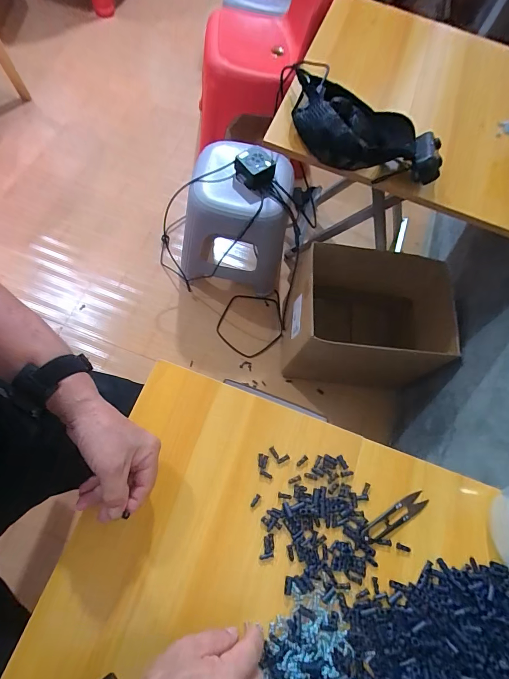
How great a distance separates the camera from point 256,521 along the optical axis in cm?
39.5

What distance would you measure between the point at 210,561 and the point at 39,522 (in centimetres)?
64.9

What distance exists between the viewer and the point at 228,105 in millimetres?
1318

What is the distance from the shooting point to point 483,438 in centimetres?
65.9

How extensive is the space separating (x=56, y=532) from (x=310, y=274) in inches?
35.51

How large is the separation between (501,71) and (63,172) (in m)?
1.40

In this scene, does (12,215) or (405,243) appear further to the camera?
(405,243)

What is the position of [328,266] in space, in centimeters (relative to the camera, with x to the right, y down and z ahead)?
(20.6, -20.5, 101.4)

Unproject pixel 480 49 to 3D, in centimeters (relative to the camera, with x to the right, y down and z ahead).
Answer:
(52.6, -68.0, 89.7)

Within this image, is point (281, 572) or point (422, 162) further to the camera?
point (422, 162)

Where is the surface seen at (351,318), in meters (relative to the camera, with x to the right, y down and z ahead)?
(0.302, -0.063, 1.121)

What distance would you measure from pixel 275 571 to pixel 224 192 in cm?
88.1

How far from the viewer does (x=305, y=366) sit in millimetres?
1035

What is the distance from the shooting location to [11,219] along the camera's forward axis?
1181 millimetres

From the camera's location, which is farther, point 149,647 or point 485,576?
point 485,576

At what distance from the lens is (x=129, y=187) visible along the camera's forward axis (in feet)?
4.28

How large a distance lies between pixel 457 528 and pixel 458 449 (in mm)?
318

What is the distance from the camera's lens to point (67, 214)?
121.5cm

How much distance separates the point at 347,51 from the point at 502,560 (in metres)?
1.12

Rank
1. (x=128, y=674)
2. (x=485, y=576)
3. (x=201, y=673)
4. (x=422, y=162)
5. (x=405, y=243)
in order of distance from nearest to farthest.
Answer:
(x=201, y=673)
(x=128, y=674)
(x=485, y=576)
(x=422, y=162)
(x=405, y=243)

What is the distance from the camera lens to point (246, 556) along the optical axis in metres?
0.38

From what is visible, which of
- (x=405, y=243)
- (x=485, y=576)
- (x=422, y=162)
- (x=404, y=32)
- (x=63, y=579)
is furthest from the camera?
(x=405, y=243)

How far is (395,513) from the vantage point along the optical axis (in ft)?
1.39
